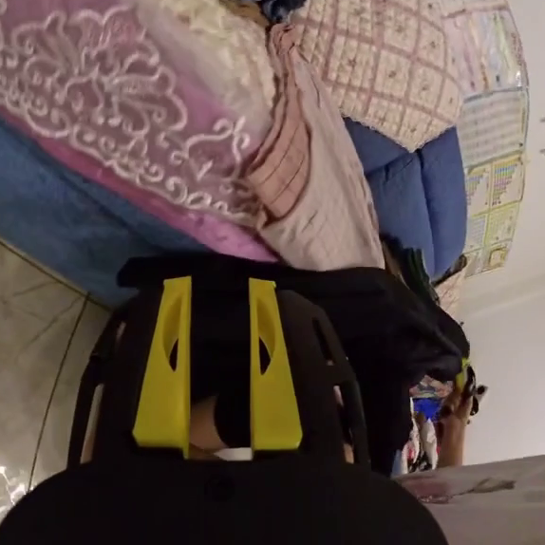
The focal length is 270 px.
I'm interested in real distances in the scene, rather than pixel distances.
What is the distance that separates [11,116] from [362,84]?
0.912 m

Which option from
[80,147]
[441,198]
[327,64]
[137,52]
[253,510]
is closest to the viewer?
[253,510]

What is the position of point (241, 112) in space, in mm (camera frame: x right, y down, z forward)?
(-18, -115, 172)

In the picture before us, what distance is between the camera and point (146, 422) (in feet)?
0.191

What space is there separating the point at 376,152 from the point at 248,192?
94.1 cm

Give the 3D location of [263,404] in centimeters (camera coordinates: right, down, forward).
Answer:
(-0.2, 3.6, 6.9)

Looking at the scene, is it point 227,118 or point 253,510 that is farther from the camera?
point 227,118

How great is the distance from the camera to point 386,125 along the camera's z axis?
849 millimetres

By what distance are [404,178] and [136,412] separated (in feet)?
4.152

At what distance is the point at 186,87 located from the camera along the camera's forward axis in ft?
0.501

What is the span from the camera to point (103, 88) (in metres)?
0.134

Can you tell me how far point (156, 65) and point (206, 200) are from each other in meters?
0.112

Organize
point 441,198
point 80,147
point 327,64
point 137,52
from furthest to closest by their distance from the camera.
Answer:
point 441,198 → point 327,64 → point 80,147 → point 137,52

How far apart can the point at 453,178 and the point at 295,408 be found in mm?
1520

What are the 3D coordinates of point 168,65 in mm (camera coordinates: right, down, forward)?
(-63, -141, 140)

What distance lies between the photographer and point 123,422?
0.185 ft

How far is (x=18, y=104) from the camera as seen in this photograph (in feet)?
0.396

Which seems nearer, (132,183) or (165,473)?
(165,473)

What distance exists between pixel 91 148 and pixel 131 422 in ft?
0.669

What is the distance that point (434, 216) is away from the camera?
1.291m

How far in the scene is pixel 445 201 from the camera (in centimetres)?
124.5

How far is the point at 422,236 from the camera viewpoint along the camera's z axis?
1.323m
